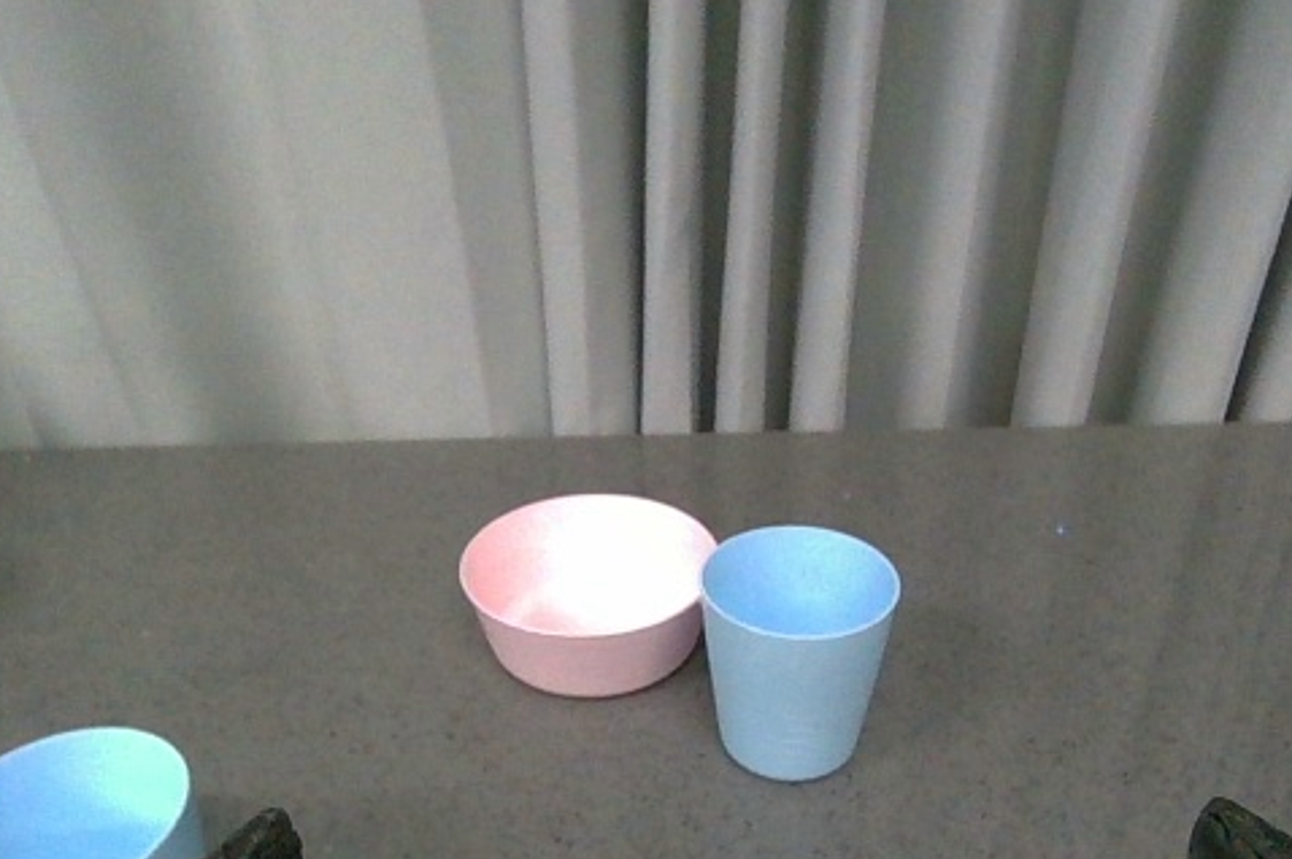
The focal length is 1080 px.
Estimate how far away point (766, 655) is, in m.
0.395
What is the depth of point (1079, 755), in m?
0.450
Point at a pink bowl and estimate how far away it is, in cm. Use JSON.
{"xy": [582, 582], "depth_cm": 55.1}
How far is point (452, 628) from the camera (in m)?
0.535
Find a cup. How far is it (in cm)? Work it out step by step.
Pixel: (798, 595)
Endpoints: (801, 528), (801, 779)
Span in pixels = 779 - 528 = 251 px
Real span ≈ 10.3 cm
Distance = focal length · real span / span in pixels = 1080 · 10.3 / 251 = 44.3 cm
